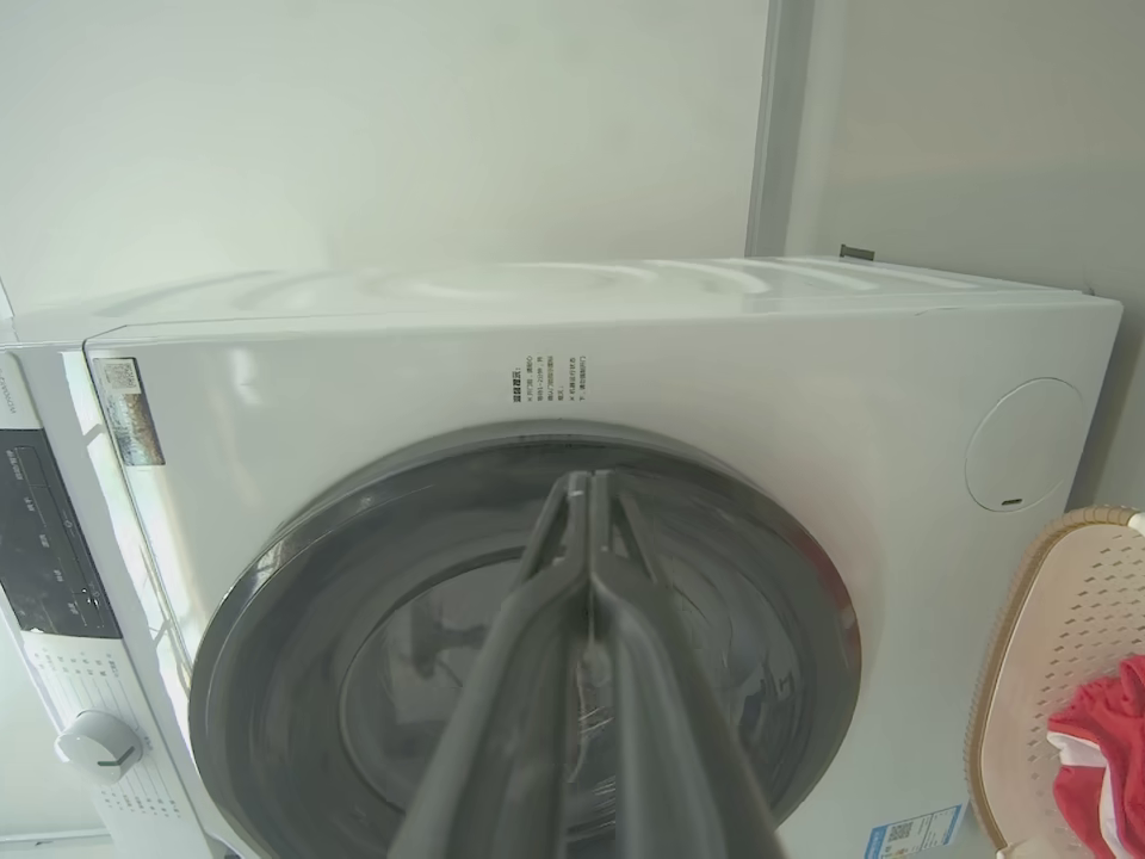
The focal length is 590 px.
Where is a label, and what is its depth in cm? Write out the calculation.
Position in the image: (549, 377)
Edges: (509, 379), (587, 377)
Span in pixels = sqrt((587 - 509)**2 + (379 - 377)**2) = 78 px
Real span ~ 4.8 cm
Distance = focal length * real span / span in pixels = 590 * 4.8 / 78 = 36.3 cm
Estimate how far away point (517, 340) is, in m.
0.362
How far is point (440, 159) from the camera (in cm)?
82.1
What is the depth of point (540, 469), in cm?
37.1
